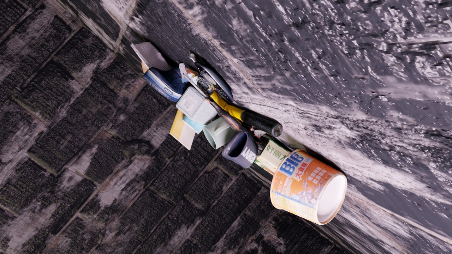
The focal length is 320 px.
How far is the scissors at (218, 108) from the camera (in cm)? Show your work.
Edges: (184, 73), (240, 130)
Actual size across the line of sight ≈ 22.3 cm
Size in the image = √((240 - 184)² + (130 - 73)²) = 80 px
Depth = focal length · actual size / size in the image = 320 · 22.3 / 80 = 89.2 cm
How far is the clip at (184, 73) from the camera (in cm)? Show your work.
Edges: (181, 63), (185, 82)
Actual size across the line of sight ≈ 5.7 cm
Size in the image = √((185 - 181)² + (82 - 63)²) = 19 px
Depth = focal length · actual size / size in the image = 320 · 5.7 / 19 = 96.0 cm
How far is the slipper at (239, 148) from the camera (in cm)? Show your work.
Edges: (249, 131), (232, 161)
Actual size across the line of sight ≈ 11.0 cm
Size in the image = √((249 - 232)² + (161 - 131)²) = 34 px
Depth = focal length · actual size / size in the image = 320 · 11.0 / 34 = 103.5 cm
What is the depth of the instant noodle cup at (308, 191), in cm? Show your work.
Edges: (275, 171), (340, 208)
Actual size across the line of sight ≈ 16.6 cm
Size in the image = √((340 - 275)² + (208 - 171)²) = 75 px
Depth = focal length · actual size / size in the image = 320 · 16.6 / 75 = 70.8 cm
